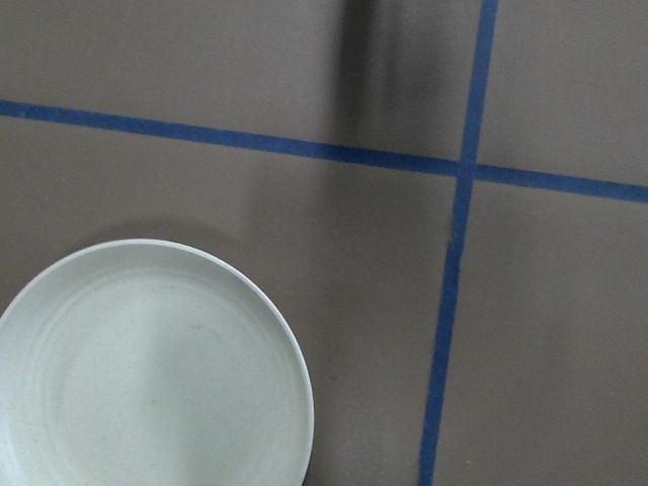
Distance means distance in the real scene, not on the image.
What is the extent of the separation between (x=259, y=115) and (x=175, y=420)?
7.93 inches

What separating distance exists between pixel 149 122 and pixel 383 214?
0.530 ft

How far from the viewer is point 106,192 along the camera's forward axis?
304mm

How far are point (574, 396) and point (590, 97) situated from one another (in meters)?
0.184

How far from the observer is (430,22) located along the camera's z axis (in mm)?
294

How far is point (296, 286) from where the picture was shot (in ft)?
0.974

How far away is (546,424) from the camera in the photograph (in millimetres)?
286

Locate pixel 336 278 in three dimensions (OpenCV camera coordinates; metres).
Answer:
(0.007, 0.024, 0.295)

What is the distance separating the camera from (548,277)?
0.943 feet

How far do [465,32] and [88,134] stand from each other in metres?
0.249

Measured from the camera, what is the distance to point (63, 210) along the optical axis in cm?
30.5

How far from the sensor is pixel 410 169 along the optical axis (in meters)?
0.293

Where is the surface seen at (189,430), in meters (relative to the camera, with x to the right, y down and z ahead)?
(-0.086, 0.120, 0.297)

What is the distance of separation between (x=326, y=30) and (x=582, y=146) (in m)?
0.175

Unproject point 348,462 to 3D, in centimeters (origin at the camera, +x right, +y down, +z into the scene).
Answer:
(1.5, 13.8, 29.3)

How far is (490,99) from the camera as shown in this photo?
11.45 inches

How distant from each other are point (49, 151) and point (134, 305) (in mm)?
116

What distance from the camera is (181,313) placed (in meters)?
0.297
